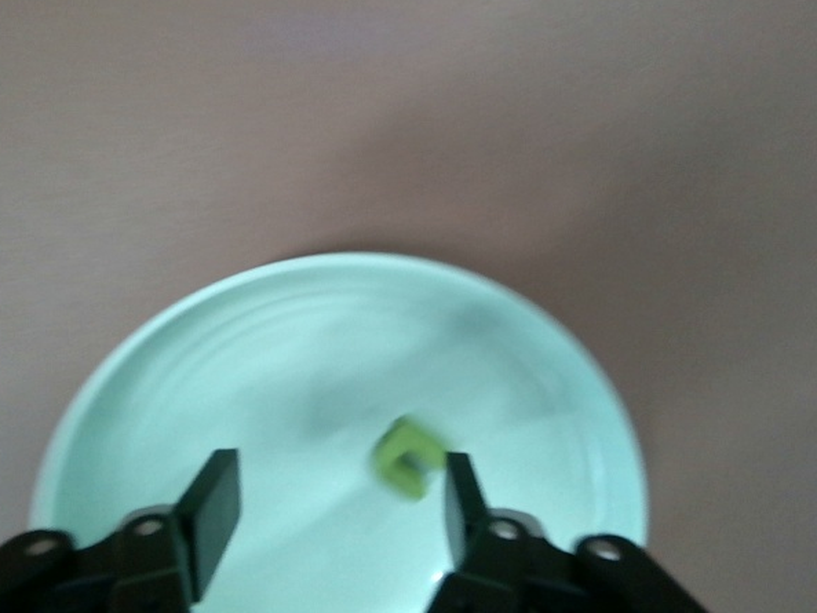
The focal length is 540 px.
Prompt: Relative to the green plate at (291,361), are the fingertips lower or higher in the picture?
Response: The fingertips are lower in the picture.

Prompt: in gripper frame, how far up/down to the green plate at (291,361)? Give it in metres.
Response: Shift 0.031 metres up.

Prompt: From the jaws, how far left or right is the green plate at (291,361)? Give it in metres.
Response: About 0.019 metres left.

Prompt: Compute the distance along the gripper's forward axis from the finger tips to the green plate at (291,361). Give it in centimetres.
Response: 2.1 centimetres ahead.

